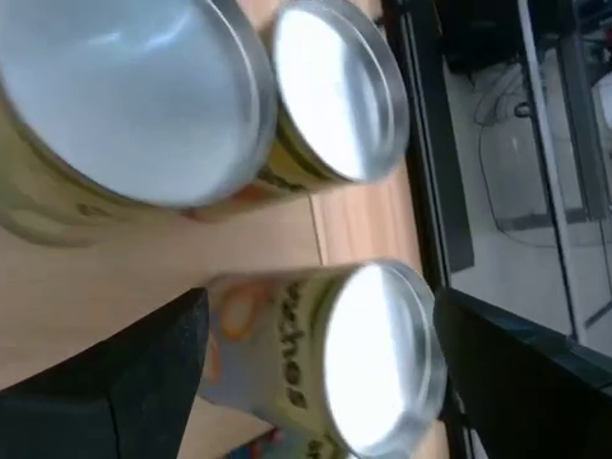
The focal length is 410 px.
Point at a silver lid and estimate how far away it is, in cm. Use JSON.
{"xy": [137, 80], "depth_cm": 9.9}
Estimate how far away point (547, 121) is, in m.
2.58
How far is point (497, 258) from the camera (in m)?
2.52
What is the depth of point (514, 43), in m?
2.12
